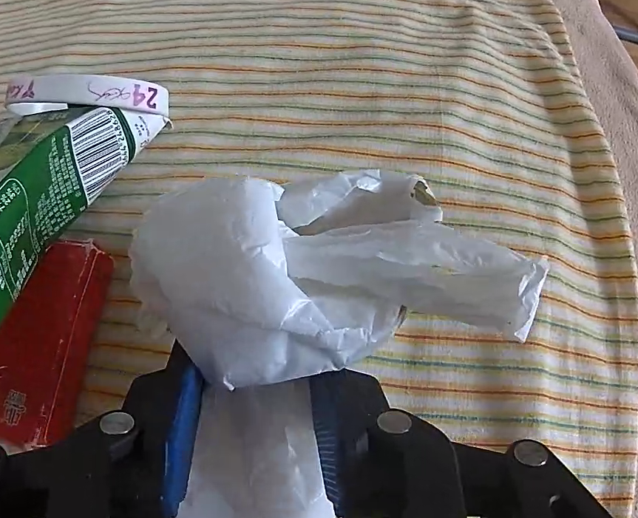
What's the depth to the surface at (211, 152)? The camera is 7.3 inches from the surface at (211, 152).
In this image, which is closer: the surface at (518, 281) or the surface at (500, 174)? The surface at (518, 281) sits closer.
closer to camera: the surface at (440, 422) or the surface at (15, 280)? The surface at (15, 280) is the nearer one.
